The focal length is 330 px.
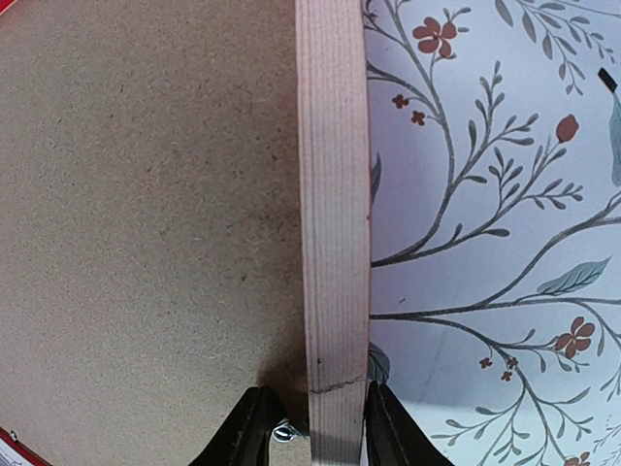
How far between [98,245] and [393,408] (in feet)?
0.359

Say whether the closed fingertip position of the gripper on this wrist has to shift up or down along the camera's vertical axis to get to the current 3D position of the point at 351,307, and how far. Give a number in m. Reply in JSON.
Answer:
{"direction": "up", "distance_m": 0.033}

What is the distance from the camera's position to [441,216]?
87 mm

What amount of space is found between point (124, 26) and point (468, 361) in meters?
0.165

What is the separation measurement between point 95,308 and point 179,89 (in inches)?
3.39

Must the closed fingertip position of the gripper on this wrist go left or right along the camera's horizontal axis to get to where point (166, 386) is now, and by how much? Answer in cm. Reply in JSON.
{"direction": "left", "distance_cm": 5.7}

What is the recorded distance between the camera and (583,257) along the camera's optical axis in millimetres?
79

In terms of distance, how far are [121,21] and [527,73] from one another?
0.451 ft

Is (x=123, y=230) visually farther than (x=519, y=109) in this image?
Yes

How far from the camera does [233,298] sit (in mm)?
98

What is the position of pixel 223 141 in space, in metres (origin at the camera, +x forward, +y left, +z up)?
(0.092, 0.026, 0.026)

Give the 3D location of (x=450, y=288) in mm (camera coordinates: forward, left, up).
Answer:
(90, -40, -17)

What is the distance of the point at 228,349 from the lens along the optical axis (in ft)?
0.332

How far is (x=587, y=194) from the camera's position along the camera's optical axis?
7.6cm

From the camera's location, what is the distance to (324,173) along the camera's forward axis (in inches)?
3.15

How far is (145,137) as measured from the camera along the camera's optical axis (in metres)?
0.095

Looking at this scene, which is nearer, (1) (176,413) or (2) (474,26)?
(2) (474,26)

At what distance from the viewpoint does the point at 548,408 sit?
88 millimetres

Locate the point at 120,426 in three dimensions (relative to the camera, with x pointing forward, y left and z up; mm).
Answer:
(116, 88, -89)

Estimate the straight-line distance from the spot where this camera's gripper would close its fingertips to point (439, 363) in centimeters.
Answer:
4.0

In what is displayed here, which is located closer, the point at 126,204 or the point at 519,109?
the point at 519,109

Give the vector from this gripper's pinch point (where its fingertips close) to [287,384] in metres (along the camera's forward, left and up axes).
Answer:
(0.007, 0.009, 0.002)

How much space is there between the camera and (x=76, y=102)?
9.7 cm

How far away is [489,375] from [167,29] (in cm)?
15.7

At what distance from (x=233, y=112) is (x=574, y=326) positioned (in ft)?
0.423
